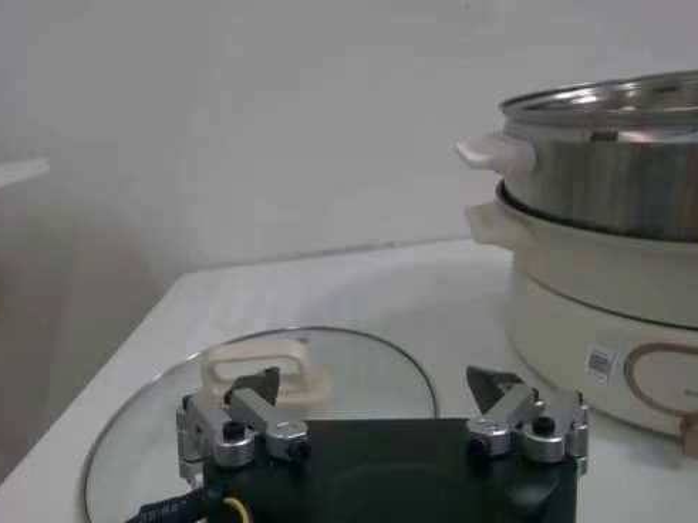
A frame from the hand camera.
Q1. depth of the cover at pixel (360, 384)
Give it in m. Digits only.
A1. 0.418

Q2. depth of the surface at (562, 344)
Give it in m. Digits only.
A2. 0.343

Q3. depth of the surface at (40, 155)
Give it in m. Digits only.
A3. 0.703

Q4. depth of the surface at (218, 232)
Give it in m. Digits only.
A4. 0.740

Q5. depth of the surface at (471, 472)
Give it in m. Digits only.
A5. 0.141

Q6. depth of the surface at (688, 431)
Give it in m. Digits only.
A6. 0.284

